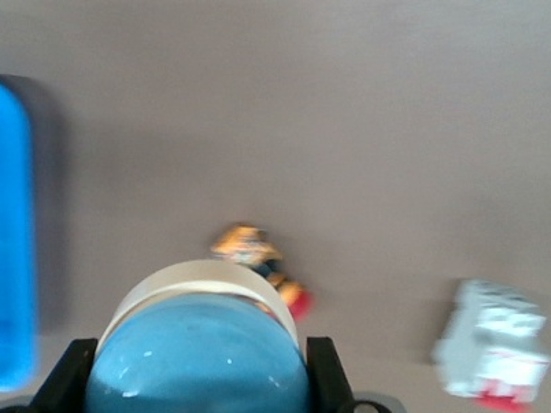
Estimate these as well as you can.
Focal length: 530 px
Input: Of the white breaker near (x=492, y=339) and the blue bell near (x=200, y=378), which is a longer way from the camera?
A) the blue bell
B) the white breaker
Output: B) the white breaker
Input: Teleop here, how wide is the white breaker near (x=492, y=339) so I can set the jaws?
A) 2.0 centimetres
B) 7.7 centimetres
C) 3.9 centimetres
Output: B) 7.7 centimetres
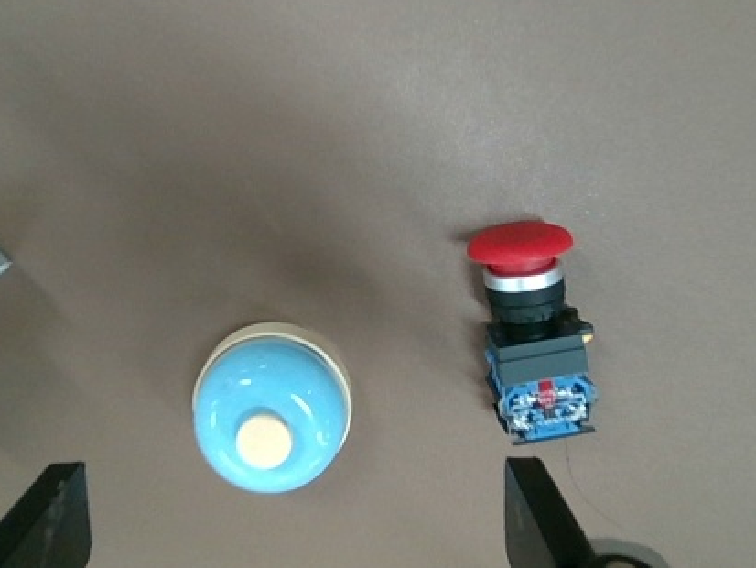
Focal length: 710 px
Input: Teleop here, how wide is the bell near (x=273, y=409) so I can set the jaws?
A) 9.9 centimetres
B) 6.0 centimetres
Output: B) 6.0 centimetres
